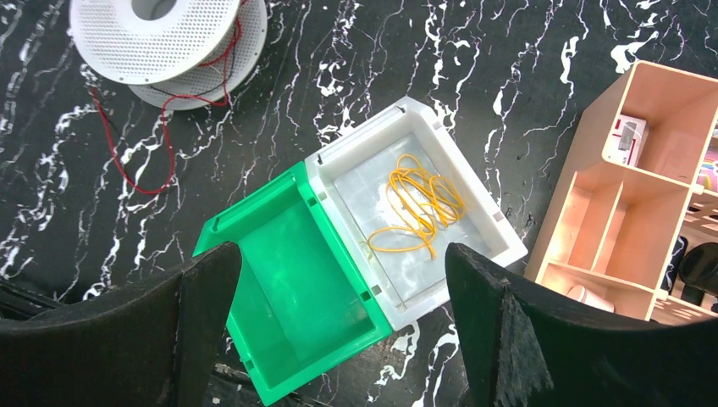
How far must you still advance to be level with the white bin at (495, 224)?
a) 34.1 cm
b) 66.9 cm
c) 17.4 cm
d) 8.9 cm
d
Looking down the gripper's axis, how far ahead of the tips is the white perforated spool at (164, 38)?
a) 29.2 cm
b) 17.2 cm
a
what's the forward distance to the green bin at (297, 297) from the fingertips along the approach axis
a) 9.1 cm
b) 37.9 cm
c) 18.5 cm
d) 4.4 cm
a
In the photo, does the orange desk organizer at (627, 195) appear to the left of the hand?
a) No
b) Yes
a
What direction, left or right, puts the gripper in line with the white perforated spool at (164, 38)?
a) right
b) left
b
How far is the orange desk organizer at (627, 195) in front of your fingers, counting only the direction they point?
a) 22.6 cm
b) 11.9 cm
b
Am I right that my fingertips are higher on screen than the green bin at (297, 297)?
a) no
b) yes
b
